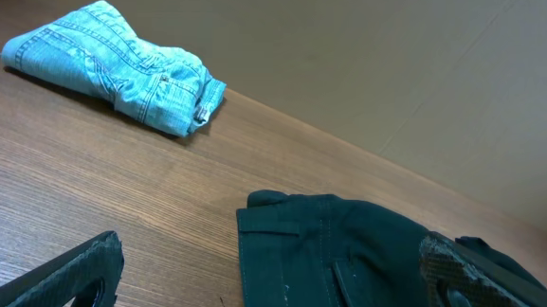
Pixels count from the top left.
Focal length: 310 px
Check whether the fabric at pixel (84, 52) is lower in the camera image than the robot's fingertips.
No.

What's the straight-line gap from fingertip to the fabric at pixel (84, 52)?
About 15.3 inches straight-line.

